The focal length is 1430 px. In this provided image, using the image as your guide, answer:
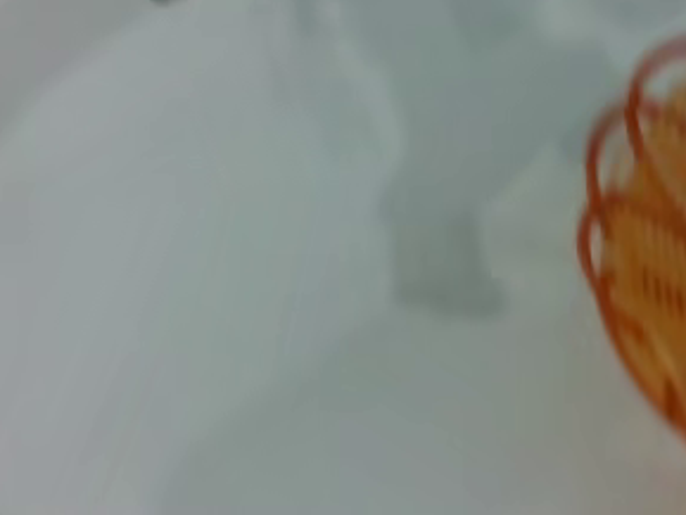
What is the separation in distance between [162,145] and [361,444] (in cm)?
15.6

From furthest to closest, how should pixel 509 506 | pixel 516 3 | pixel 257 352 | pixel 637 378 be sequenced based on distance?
pixel 516 3
pixel 257 352
pixel 509 506
pixel 637 378

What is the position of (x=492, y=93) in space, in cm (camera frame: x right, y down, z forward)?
(4.8, -5.3, 46.5)

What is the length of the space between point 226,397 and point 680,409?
0.508 feet

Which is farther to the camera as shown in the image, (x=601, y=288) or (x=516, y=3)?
(x=516, y=3)

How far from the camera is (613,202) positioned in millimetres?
334

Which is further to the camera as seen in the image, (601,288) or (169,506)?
(169,506)

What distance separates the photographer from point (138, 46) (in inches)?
21.13

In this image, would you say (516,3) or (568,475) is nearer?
(568,475)

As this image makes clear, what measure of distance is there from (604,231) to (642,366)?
0.042 metres

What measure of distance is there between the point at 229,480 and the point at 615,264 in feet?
0.414

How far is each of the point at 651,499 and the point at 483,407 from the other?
55 millimetres

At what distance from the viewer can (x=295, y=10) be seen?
0.525m

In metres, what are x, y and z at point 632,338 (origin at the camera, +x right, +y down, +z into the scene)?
(0.063, 0.017, 0.307)

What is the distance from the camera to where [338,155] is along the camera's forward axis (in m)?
0.465

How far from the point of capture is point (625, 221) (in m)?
0.333

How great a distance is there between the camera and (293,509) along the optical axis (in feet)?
1.220

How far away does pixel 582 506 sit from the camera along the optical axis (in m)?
0.346

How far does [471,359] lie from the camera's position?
1.279ft

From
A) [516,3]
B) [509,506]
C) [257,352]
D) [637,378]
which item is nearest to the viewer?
[637,378]

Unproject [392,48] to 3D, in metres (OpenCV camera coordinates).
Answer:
(0.017, -0.071, 0.496)

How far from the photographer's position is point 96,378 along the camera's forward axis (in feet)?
1.396

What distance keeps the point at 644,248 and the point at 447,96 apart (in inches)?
5.89
